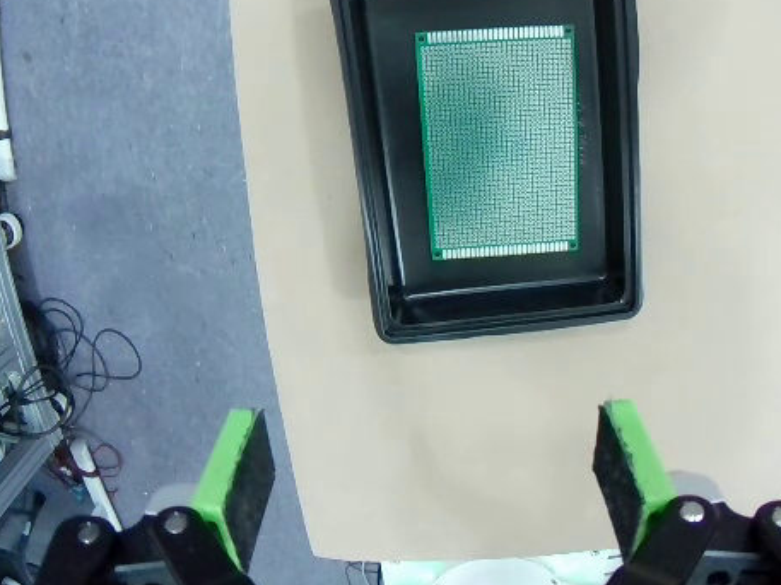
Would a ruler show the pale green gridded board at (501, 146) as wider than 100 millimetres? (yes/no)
no

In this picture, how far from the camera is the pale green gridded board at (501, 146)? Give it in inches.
Roughly 12.3 inches.

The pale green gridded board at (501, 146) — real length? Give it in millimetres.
That's around 119 millimetres.

